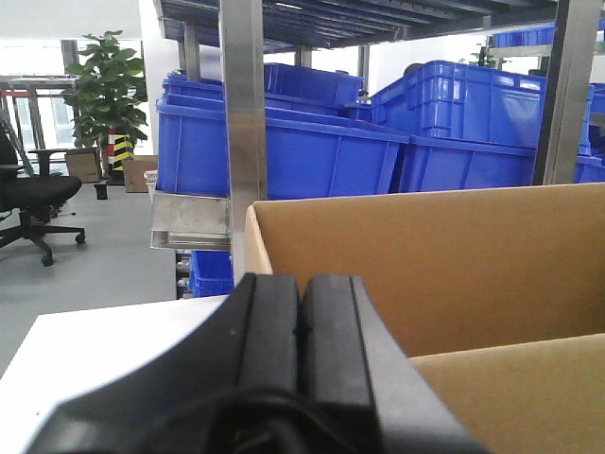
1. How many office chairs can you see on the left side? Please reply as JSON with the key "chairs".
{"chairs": 1}
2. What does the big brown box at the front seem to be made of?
Brown cardboard
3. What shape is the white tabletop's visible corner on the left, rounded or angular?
It is angular, with straight edges meeting at a corner.
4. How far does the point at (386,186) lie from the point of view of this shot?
About 96.2 cm.
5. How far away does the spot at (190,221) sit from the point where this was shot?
About 84.0 cm.
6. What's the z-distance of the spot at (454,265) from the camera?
About 51.6 cm.
